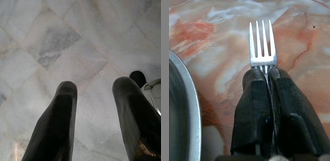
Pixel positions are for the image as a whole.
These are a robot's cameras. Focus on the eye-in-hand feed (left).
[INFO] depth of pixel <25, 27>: 71.2 centimetres
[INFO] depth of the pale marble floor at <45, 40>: 68.6 centimetres
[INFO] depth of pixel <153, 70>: 56.5 centimetres
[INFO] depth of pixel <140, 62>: 57.6 centimetres
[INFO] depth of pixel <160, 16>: 54.6 centimetres
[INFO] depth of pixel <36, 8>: 68.7 centimetres
